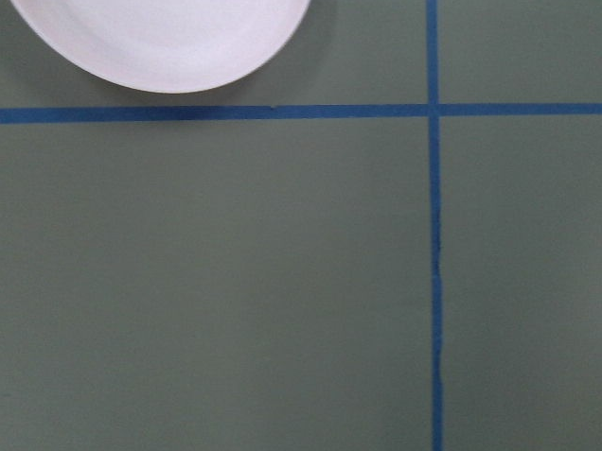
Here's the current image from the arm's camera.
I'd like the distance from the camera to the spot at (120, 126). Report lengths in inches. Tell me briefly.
Roughly 11.7 in.

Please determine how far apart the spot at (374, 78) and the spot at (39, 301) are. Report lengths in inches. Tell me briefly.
Approximately 11.3 in.

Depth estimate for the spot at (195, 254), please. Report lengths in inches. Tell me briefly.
Looks like 12.4 in.

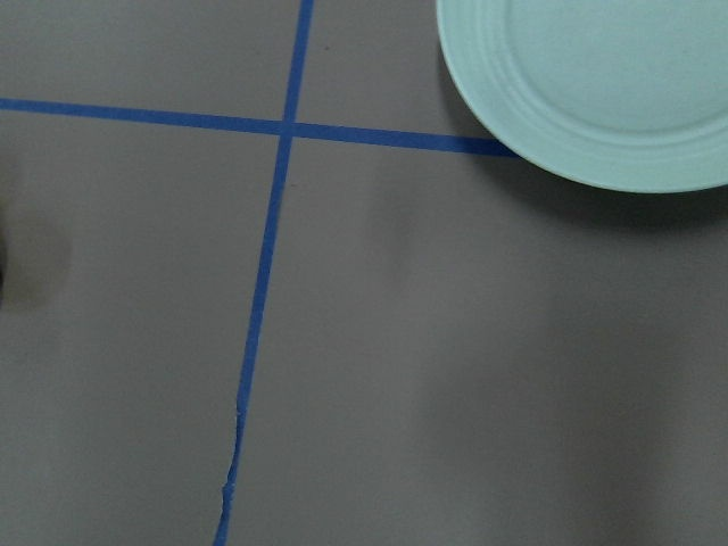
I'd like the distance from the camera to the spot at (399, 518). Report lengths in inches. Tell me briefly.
Roughly 13.2 in.

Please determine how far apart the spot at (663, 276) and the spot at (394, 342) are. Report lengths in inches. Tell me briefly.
Approximately 6.3 in.

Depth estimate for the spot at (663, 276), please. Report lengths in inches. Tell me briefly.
Looks like 11.4 in.

